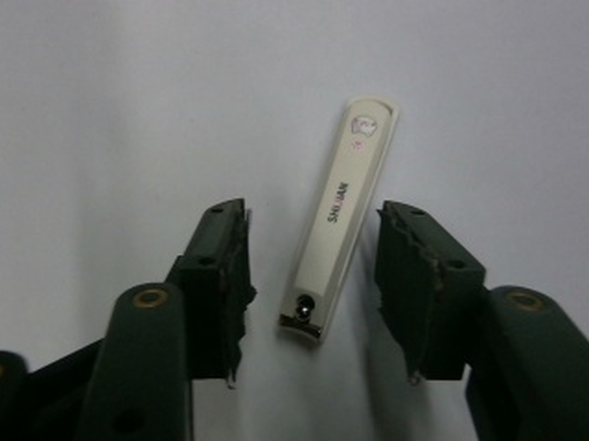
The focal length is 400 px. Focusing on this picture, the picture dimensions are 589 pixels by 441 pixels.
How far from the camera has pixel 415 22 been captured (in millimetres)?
133

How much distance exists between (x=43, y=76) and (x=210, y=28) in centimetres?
6.8

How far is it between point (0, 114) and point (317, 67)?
12.0 centimetres

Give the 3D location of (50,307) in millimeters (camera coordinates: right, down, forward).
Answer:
(-78, 28, 123)

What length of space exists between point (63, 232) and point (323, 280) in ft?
0.29

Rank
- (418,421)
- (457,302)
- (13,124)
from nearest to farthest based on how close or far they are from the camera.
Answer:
(457,302) < (418,421) < (13,124)

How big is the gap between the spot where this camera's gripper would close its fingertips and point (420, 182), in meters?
0.04

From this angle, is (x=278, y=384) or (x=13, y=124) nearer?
(x=278, y=384)

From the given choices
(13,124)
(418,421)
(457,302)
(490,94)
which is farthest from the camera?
(13,124)

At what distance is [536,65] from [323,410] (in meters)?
0.12

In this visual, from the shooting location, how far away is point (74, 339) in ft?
0.39

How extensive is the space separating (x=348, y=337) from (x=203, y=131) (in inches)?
3.15

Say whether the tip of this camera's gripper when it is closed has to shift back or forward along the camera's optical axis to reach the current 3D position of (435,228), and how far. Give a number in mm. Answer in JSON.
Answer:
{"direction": "back", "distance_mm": 31}

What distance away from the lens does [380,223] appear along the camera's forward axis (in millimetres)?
117

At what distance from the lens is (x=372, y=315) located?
11.0 cm

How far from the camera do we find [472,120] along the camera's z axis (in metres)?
0.12

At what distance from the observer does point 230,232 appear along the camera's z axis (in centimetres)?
8.5

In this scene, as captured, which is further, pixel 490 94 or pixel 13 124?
pixel 13 124

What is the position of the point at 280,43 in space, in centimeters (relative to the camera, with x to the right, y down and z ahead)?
(-0.5, -6.1, 13.7)

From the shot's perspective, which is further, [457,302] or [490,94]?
[490,94]

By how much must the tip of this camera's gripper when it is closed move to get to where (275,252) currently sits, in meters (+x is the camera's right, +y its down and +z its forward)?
(-0.010, 0.002, 0.005)

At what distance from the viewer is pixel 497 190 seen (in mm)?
115

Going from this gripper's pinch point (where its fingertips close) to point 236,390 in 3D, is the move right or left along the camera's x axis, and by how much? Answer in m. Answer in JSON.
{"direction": "left", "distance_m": 0.020}

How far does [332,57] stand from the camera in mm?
133

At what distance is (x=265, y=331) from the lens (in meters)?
0.11

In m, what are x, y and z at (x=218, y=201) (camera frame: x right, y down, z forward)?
(-0.024, -0.006, 0.125)
